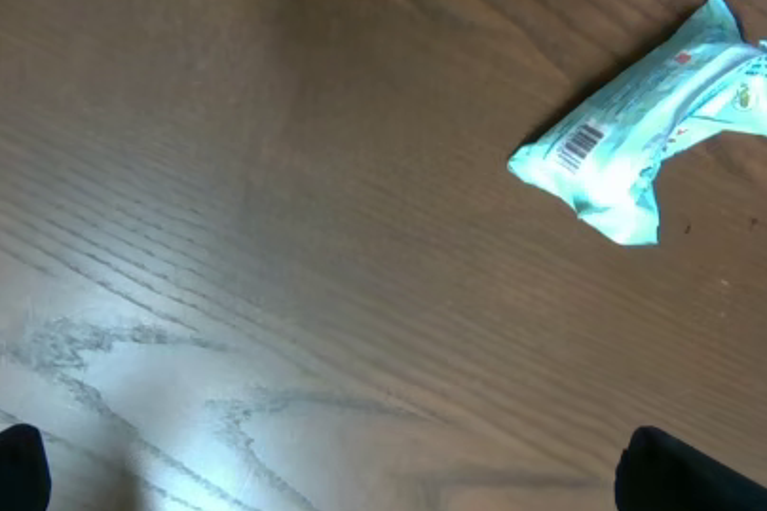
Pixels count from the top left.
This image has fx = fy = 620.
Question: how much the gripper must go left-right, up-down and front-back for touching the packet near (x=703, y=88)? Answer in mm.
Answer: 159 millimeters to the right, 16 millimeters up, 193 millimeters forward

